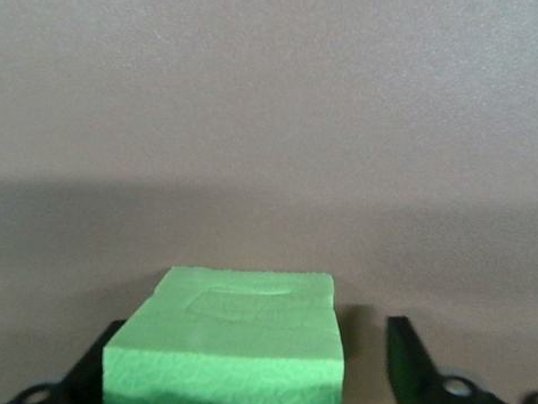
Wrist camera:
Right now, the green block is 6.0 cm from the gripper tips.
